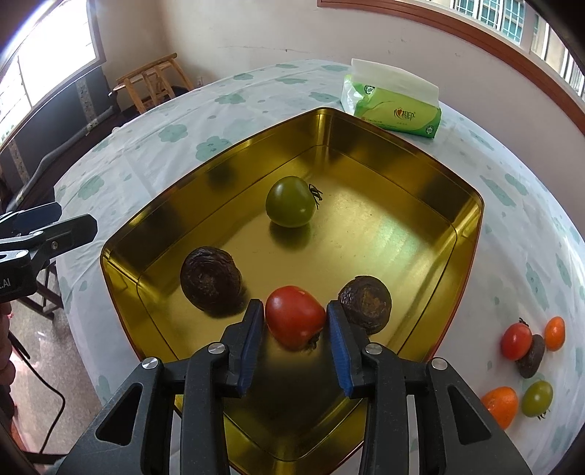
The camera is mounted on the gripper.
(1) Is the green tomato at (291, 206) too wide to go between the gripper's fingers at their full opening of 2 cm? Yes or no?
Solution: yes
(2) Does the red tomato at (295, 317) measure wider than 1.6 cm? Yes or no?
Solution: yes
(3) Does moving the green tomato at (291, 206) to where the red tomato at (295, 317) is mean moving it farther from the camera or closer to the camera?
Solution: closer
